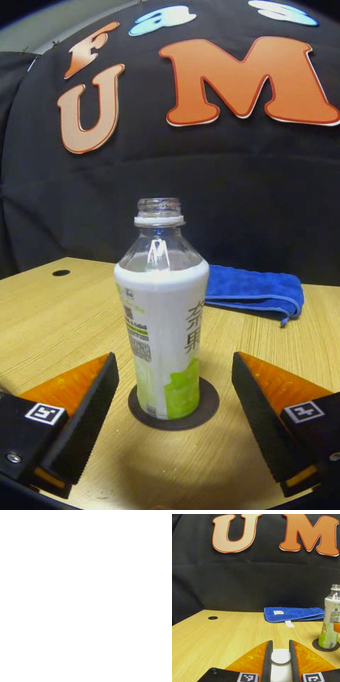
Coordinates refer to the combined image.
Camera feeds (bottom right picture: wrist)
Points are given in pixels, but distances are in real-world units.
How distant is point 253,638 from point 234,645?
0.081m

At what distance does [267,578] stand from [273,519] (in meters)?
0.401

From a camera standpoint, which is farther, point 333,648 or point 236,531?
point 236,531

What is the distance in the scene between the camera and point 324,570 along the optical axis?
0.551 metres

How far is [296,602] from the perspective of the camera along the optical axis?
64.4cm

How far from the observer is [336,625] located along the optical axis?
0.761 feet

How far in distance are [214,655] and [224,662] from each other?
47mm

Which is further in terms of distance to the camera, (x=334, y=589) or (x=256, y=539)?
(x=256, y=539)

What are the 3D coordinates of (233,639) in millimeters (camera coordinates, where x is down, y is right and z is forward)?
(166, -86, 387)

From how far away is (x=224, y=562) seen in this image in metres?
0.616

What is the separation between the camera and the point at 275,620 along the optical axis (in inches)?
21.45

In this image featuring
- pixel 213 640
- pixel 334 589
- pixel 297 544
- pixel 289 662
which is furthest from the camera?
pixel 297 544

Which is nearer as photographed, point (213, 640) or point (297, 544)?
point (213, 640)

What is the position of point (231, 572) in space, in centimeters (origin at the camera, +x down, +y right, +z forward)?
(-16.3, -14.4, 63.1)

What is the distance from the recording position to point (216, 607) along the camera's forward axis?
0.707 m

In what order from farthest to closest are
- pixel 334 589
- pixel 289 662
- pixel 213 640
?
pixel 213 640, pixel 334 589, pixel 289 662

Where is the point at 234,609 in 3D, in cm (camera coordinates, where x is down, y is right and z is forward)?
(8.3, -13.3, 70.3)

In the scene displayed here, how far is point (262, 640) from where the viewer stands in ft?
1.234

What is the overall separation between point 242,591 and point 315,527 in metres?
0.606

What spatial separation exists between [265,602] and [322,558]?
443 mm

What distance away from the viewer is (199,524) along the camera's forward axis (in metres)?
0.537

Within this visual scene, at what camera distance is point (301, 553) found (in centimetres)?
54.7

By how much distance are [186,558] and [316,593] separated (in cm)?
84.2
